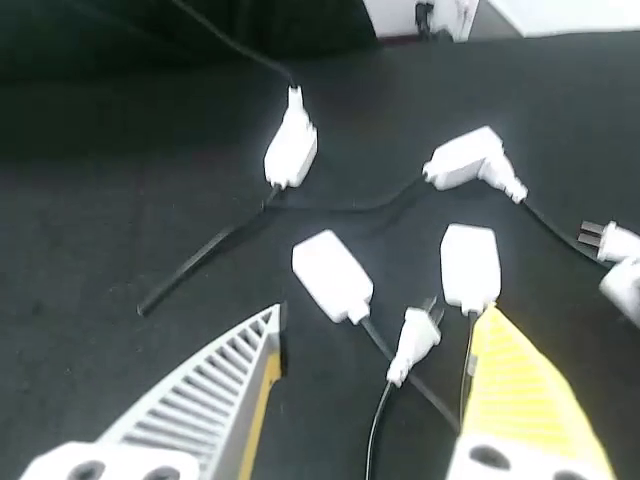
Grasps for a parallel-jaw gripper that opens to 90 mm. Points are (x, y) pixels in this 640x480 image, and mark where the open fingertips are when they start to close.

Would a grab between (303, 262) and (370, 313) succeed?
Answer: No

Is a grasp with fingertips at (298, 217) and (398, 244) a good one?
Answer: No

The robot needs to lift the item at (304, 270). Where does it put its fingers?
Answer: [[298, 308], [370, 267]]

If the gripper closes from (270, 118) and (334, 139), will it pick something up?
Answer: Yes

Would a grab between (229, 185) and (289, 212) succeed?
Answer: No

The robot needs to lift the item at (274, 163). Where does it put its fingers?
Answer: [[276, 117], [317, 152]]

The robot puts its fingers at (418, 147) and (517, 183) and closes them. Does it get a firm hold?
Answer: No

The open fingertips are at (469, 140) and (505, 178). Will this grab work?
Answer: No

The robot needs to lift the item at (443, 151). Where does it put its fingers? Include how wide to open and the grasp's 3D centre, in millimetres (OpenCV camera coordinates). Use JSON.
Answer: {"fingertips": [[451, 132], [483, 202]], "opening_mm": 75, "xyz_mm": [116, -52, 338]}

